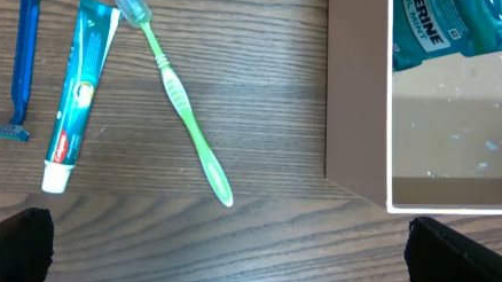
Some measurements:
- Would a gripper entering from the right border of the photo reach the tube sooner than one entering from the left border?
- no
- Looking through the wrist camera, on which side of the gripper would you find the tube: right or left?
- left
